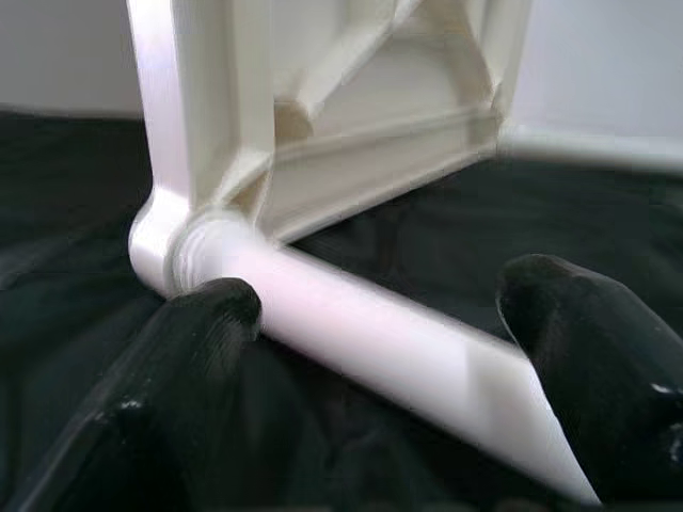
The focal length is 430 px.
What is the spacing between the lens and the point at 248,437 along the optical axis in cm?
15.3

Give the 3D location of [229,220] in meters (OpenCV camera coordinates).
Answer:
(-0.057, -0.016, 0.214)

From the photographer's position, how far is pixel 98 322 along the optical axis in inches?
7.76

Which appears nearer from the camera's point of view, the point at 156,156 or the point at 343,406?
the point at 343,406

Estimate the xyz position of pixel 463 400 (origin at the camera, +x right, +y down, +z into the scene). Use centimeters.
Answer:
(3.7, 4.6, 13.1)

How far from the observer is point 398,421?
16.5cm

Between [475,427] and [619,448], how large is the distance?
7.1 cm

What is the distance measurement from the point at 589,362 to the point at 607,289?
0.013 m

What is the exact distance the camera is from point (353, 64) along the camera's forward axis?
276 millimetres

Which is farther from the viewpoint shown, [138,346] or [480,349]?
[480,349]

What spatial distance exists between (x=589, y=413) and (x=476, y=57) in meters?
0.455

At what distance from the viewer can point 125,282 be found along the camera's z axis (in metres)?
0.229

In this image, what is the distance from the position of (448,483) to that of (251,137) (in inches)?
7.24

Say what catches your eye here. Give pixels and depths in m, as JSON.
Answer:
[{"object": "round white leg", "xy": [384, 346], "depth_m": 0.146}, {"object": "socket", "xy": [187, 251], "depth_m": 0.197}]

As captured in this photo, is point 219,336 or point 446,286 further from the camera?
point 446,286

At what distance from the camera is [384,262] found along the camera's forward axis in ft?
0.913

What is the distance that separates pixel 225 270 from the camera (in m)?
0.186

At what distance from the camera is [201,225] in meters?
0.207
